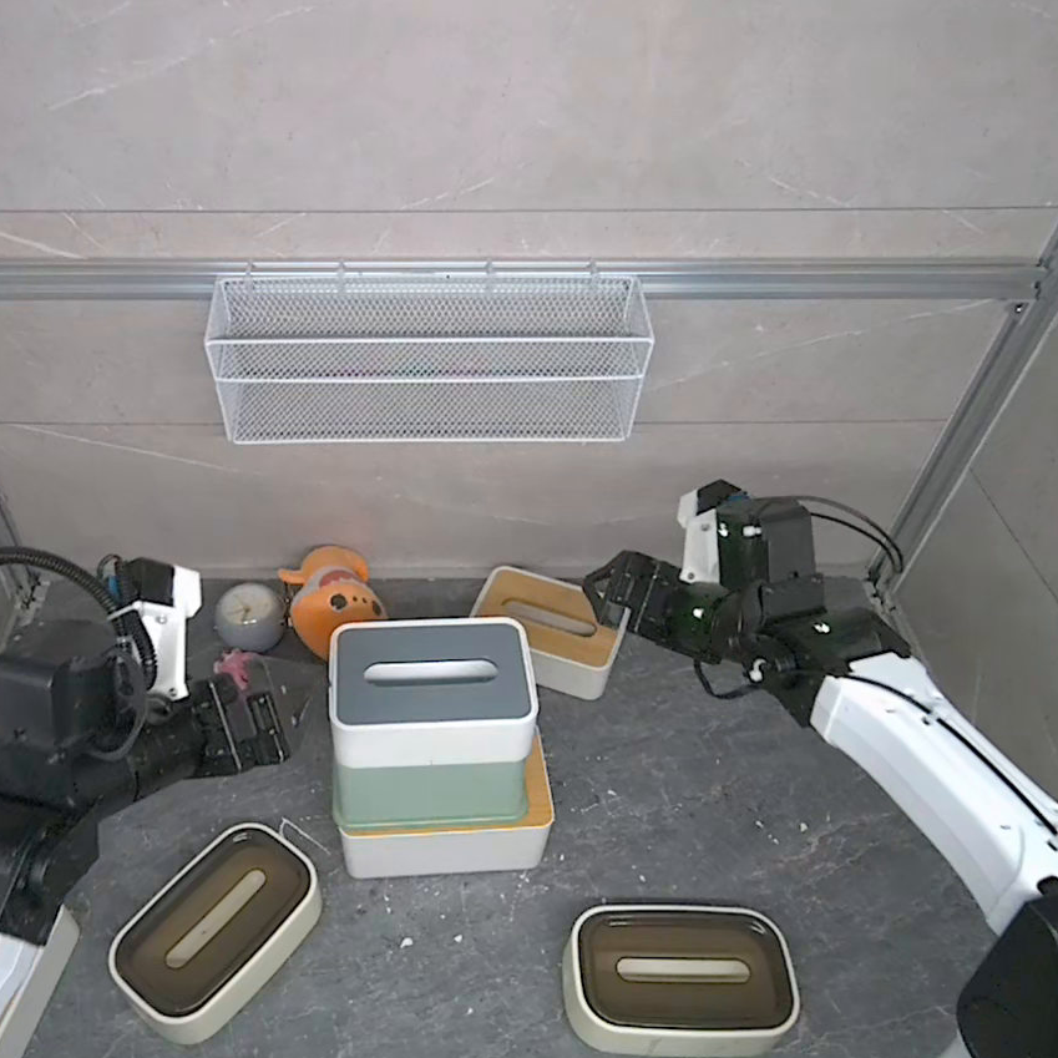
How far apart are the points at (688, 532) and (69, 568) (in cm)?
50.2
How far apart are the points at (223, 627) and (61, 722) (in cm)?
66.2
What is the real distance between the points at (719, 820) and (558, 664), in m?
0.25
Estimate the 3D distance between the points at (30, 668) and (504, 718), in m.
0.42
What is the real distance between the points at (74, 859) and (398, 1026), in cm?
48.8
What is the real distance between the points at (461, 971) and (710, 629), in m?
0.42
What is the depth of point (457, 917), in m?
0.93
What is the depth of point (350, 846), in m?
0.90
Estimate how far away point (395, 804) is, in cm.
87.9
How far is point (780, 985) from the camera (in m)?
0.82
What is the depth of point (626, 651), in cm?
115.1
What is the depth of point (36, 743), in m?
0.47
